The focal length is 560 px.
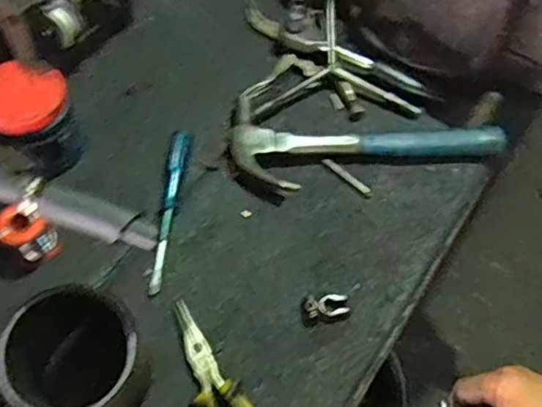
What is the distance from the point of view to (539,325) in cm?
134.8

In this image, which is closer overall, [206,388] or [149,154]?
[206,388]

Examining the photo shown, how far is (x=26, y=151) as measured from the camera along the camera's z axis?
1.952 feet

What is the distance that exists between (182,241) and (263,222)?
96 mm

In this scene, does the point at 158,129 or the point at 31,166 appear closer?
the point at 31,166

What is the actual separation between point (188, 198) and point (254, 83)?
0.590 feet

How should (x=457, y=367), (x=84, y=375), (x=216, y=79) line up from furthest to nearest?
1. (x=457, y=367)
2. (x=216, y=79)
3. (x=84, y=375)

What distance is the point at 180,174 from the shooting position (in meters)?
0.638

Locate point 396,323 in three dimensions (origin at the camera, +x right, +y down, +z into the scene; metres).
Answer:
(0.138, 0.132, 0.618)

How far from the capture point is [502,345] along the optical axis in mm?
1355

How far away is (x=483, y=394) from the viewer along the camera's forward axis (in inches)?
19.12

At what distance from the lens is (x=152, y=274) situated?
24.29 inches

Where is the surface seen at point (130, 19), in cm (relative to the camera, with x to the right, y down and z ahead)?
(-18.8, -24.7, 75.3)

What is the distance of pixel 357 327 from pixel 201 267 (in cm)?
18.2

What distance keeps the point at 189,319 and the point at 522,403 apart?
0.320 m

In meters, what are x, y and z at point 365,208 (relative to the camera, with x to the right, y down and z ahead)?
(0.110, 0.006, 0.658)

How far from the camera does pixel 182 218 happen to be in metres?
0.646

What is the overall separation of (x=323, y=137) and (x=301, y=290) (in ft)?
0.605

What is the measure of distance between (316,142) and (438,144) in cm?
14.4

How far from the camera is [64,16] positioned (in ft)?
2.118

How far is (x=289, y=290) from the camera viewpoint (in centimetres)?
61.8

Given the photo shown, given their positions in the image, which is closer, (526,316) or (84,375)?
(84,375)

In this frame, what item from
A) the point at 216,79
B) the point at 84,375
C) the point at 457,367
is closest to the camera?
the point at 84,375
